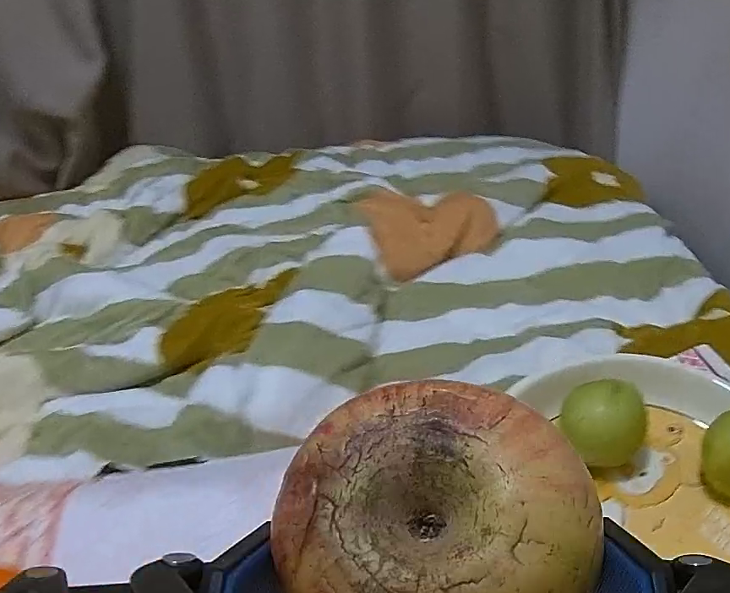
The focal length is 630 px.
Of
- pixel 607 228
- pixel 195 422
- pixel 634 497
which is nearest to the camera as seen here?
pixel 634 497

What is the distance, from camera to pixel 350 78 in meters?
1.36

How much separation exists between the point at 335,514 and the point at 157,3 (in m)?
1.33

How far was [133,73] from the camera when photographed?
4.126ft

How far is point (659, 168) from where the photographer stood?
1183mm

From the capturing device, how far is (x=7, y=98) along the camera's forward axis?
3.767 ft

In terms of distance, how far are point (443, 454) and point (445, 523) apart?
0.50 inches

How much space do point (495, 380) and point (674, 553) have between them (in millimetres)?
356

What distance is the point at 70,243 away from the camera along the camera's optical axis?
3.335ft

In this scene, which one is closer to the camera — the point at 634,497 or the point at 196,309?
the point at 634,497

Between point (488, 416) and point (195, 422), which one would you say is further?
point (195, 422)

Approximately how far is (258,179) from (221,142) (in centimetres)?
29.7

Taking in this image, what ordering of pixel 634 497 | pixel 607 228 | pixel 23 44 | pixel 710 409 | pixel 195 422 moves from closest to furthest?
1. pixel 634 497
2. pixel 710 409
3. pixel 195 422
4. pixel 607 228
5. pixel 23 44

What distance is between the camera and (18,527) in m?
0.34

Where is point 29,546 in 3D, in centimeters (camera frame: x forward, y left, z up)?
(33.2, 21.5, -14.5)

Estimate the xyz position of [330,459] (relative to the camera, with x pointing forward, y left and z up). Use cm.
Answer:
(11.8, 0.7, -3.1)

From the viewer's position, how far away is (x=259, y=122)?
141.4cm

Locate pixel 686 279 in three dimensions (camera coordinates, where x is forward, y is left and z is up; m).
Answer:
(0.800, -0.442, 0.035)

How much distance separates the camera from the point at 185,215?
3.598 feet

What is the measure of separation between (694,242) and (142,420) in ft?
3.30

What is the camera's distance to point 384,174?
1157 mm

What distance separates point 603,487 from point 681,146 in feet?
3.21

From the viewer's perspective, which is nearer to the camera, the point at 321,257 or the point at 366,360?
the point at 366,360
